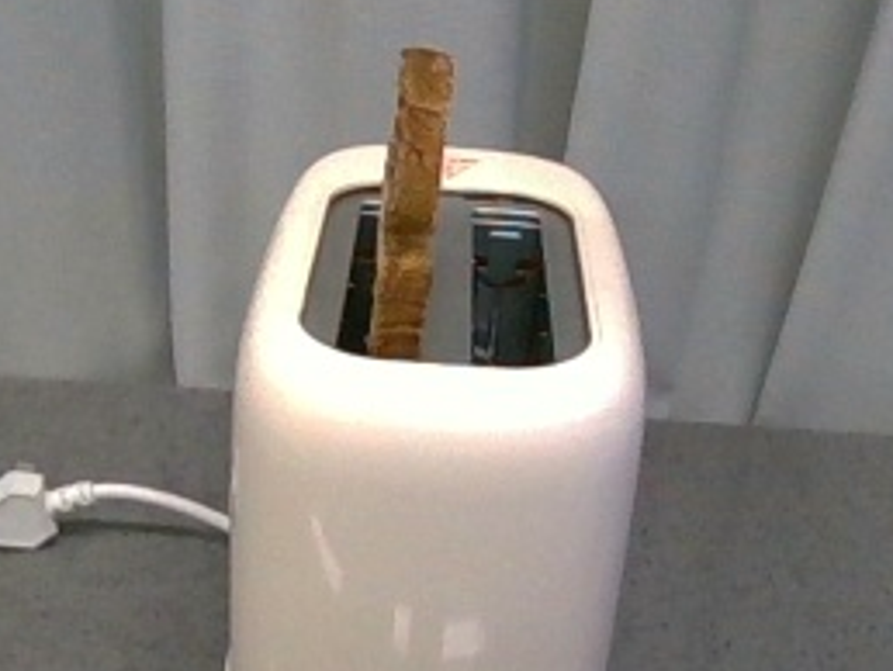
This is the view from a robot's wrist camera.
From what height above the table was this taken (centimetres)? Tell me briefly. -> The camera is 35.2 cm above the table.
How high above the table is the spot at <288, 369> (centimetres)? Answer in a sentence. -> Measured up from the table, the spot at <288, 369> is at 16.4 cm.
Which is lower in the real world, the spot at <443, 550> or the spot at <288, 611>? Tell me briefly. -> The one that's lower is the spot at <288, 611>.
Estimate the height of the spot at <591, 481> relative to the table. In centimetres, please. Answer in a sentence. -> Measured up from the table, the spot at <591, 481> is at 13.8 cm.
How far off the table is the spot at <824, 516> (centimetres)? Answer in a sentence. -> Measured up from the table, the spot at <824, 516> is at 0.0 cm.
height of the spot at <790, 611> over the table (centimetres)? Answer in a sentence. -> Relative to the table, the height of the spot at <790, 611> is 0.0 cm.
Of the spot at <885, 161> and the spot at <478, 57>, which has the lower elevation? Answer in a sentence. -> Of the spot at <885, 161> and the spot at <478, 57>, the spot at <885, 161> is lower.
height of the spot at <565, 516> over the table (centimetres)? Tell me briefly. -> The spot at <565, 516> is 12.8 cm above the table.
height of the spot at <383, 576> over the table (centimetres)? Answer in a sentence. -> Relative to the table, the height of the spot at <383, 576> is 10.5 cm.
